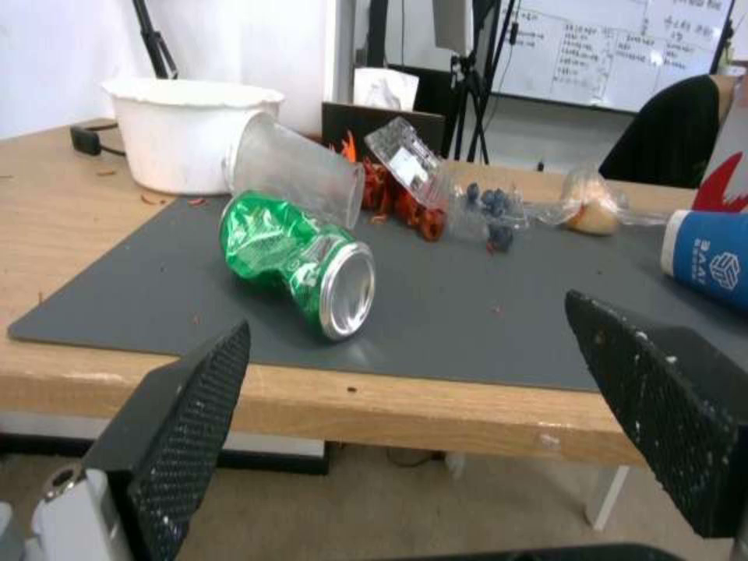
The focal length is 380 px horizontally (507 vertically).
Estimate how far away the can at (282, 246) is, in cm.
30.8
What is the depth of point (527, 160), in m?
2.80
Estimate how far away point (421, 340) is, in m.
0.29
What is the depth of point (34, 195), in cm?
43.4
